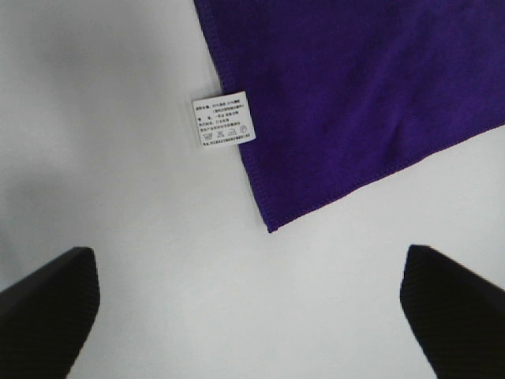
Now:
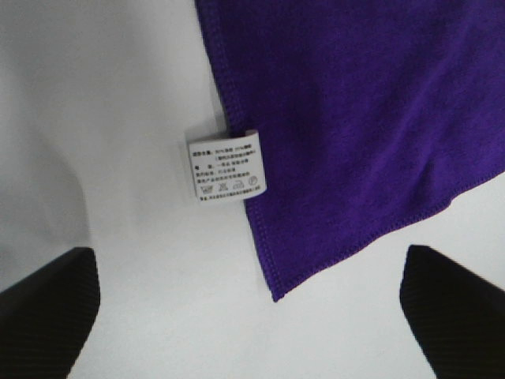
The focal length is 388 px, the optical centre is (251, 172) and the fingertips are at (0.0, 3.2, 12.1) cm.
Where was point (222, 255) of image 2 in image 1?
[223, 192]
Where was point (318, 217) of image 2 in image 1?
[303, 166]
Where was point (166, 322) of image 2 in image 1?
[181, 246]
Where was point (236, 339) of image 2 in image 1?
[239, 263]
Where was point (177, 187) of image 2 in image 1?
[186, 137]
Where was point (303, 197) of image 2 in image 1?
[288, 149]
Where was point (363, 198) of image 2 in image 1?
[342, 152]
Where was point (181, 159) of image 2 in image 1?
[188, 115]
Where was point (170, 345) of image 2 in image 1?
[185, 269]
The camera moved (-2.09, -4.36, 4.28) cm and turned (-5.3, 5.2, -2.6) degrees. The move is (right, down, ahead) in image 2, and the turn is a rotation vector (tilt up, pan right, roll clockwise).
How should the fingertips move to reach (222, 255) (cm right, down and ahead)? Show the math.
Match in image 1: (223, 192)
Lens distortion: small
With the camera's turn undone = (223, 192) rotated by (5.3, -5.2, 2.6) degrees = (187, 154)
Disparity in y = 154 - 255 = -101 px
Pixels from centre = 154 - 172 = -18 px
Depth = (focal length * move down - pixels from centre * move ahead) / disparity = (388 * (-4.36) - (-18) * 4.28) / (-101) = (-1691.68 - (-77.04)) / (-101) = -1614.64 / (-101) = 16.0 cm
Right of the camera = (x - centre x) * depth / focal length = (222 - 251) * 16.0 / 388 = -1.2 cm
Down from the camera = (y - centre y) * depth / focal length = (255 - 172) * 16.0 / 388 = 3.4 cm
From the fingertips = (right, down, depth) - fingertips = (-1.2, 3.4, 16.0) - (0.0, 3.2, 12.1) = (-1.2, 0.2, 3.9) cm
Would closing now pinch that exact spot? no
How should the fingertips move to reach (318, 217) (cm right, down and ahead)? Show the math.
Match in image 1: (303, 166)
Lens distortion: small
With the camera's turn undone = (303, 166) rotated by (5.3, -5.2, 2.6) degrees = (269, 132)
Disparity in y = 132 - 217 = -85 px
Pixels from centre = 132 - 172 = -40 px
Depth = (focal length * move down - pixels from centre * move ahead) / disparity = (388 * (-4.36) - (-40) * 4.28) / (-85) = (-1691.68 - (-171.2)) / (-85) = -1520.48 / (-85) = 17.9 cm
Right of the camera = (x - centre x) * depth / focal length = (318 - 251) * 17.9 / 388 = 3.1 cm
Down from the camera = (y - centre y) * depth / focal length = (217 - 172) * 17.9 / 388 = 2.1 cm
From the fingertips = (right, down, depth) - fingertips = (3.1, 2.1, 17.9) - (0.0, 3.2, 12.1) = (3.1, -1.1, 5.8) cm
Would closing now pinch that exact spot? no
